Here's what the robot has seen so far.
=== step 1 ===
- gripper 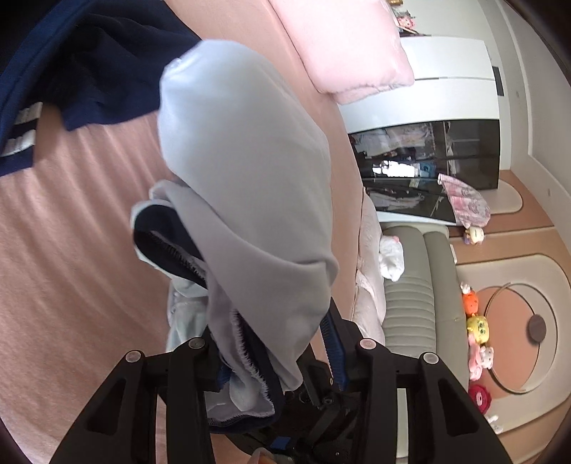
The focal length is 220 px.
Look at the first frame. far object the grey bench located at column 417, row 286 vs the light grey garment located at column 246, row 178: the grey bench
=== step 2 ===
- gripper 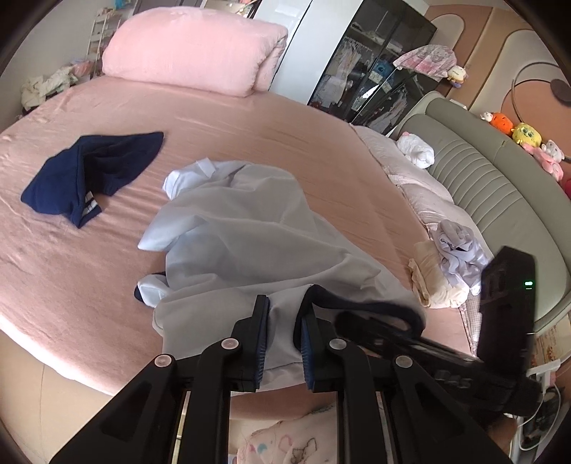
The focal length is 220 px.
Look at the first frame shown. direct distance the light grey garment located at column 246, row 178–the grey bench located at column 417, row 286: 119.7 centimeters
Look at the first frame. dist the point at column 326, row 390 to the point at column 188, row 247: 9.6 centimeters
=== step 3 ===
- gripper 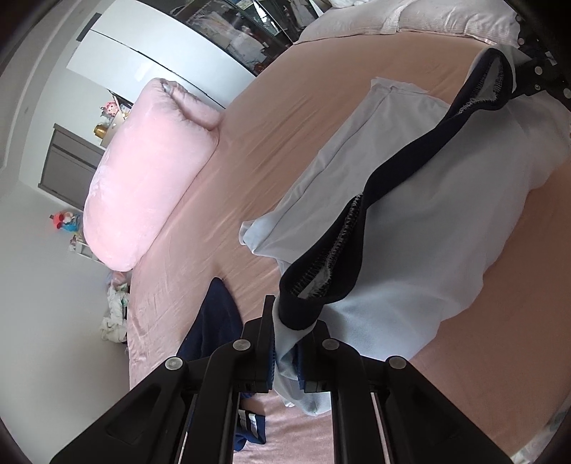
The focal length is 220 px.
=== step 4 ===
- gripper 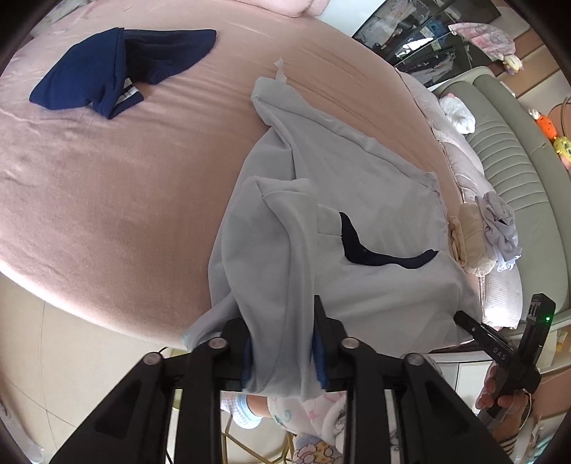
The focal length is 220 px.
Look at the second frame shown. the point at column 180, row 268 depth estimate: 15.8 centimeters
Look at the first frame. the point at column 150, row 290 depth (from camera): 13.1 centimeters
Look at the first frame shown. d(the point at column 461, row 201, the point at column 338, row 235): 152.4 centimeters
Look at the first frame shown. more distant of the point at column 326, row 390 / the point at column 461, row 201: the point at column 461, row 201
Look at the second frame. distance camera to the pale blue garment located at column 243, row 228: 15.7 centimeters
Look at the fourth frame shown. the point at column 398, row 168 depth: 29.9 centimeters
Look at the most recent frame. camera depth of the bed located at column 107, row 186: 11.3 centimeters
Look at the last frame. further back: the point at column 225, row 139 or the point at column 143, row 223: the point at column 225, row 139
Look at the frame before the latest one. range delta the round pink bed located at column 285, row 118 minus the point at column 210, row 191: -12.7 centimeters
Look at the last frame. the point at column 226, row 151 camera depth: 16.6 centimeters
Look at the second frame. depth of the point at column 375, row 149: 88.3 centimeters
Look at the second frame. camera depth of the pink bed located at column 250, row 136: 50.1 centimeters
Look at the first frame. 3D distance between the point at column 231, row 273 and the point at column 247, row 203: 2.7 centimeters
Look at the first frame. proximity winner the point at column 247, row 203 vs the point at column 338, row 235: the point at column 247, row 203
